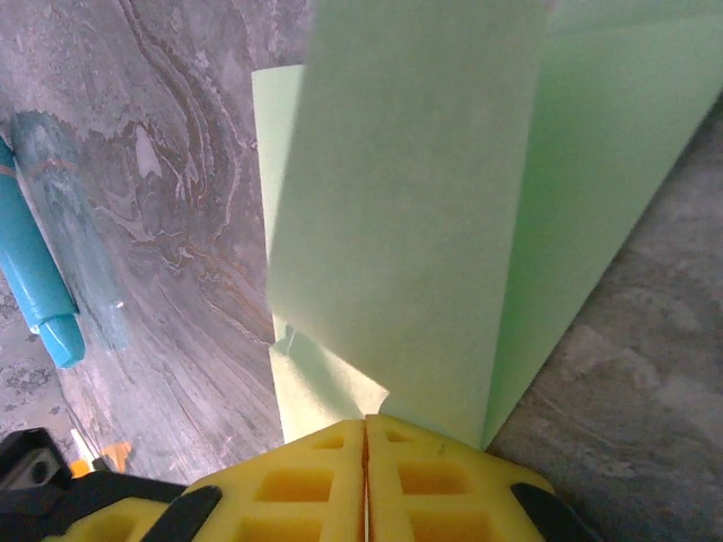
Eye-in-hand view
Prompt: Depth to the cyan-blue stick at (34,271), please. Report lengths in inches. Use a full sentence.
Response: Looking through the camera, the cyan-blue stick at (34,271) is about 13.0 in away.

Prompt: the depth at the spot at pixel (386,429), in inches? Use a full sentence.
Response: Along the camera's viewing axis, the spot at pixel (386,429) is 3.3 in out.

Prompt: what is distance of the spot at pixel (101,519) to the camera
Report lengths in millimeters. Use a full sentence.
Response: The camera is separated from the spot at pixel (101,519) by 101 mm.

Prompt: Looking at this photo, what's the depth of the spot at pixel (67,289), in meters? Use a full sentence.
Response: From where the picture was taken, the spot at pixel (67,289) is about 0.340 m away.

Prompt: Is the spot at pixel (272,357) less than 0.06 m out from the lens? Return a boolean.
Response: False

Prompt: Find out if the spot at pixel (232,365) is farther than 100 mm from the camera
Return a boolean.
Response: True

